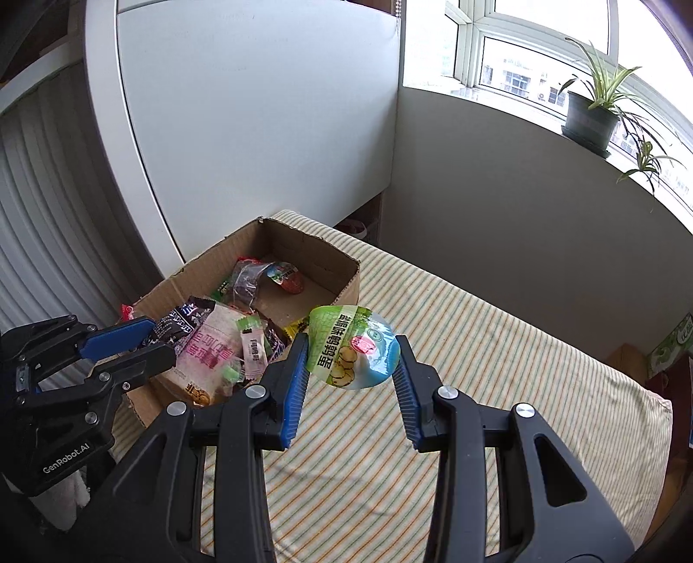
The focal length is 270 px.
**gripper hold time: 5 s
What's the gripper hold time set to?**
The gripper hold time is 5 s.

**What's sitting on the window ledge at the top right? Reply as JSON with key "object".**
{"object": "potted plant"}

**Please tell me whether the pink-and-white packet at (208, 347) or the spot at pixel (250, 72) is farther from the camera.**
the spot at pixel (250, 72)

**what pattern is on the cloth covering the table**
Thin coloured stripes

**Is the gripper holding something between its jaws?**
Yes, a snack packet

